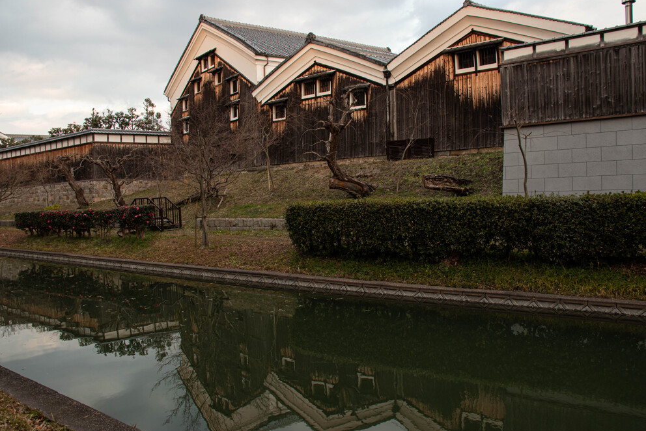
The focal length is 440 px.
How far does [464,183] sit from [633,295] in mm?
6640

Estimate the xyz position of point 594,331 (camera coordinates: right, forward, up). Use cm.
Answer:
(369, 594, -157)

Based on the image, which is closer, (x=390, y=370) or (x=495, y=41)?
(x=390, y=370)

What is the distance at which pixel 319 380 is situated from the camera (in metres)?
4.83

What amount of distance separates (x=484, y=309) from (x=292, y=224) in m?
4.94

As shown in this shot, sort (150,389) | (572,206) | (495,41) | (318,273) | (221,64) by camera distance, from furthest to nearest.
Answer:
(221,64) > (495,41) > (318,273) > (572,206) > (150,389)

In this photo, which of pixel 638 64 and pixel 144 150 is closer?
pixel 638 64

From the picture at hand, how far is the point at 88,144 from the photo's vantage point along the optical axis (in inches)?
1058

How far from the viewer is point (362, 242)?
9393 mm

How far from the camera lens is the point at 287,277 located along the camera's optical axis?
9.41 metres

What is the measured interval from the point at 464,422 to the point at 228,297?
5824 mm

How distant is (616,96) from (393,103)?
8774 mm

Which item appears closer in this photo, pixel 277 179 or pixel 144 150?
pixel 277 179

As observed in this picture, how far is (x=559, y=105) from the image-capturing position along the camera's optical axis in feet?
34.5

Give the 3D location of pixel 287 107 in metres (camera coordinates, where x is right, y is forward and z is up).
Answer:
(-1.72, 21.14, 5.25)

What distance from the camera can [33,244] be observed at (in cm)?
1786

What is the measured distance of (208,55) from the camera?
1057 inches

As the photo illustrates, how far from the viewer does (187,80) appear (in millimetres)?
29138

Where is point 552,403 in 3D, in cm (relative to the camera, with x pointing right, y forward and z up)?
(214, 409, -176)

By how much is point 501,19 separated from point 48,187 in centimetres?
2822

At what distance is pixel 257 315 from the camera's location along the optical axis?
7342 mm

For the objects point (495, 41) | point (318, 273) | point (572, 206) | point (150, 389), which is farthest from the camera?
point (495, 41)

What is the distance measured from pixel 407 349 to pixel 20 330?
597cm
